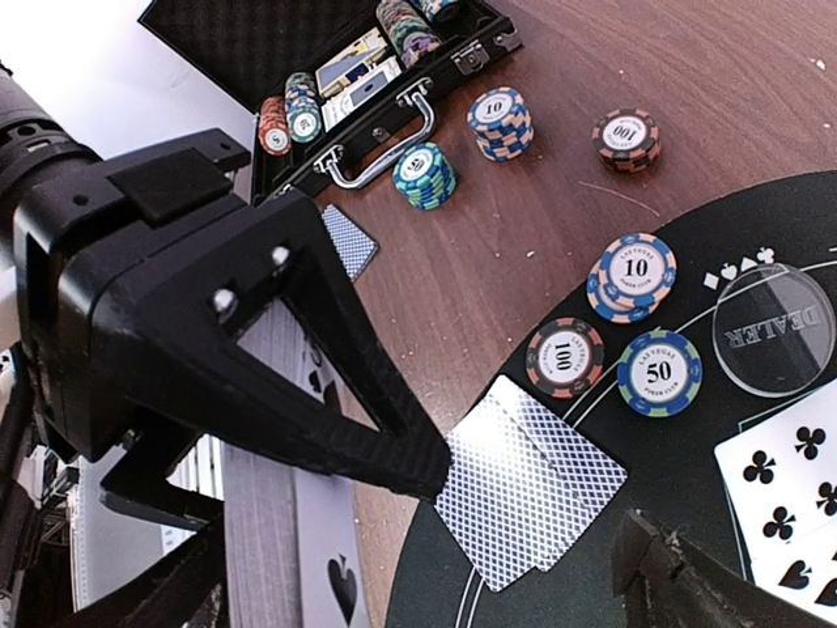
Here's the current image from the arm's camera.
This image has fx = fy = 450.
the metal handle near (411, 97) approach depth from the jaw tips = 313 mm
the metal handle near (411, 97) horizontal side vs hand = left
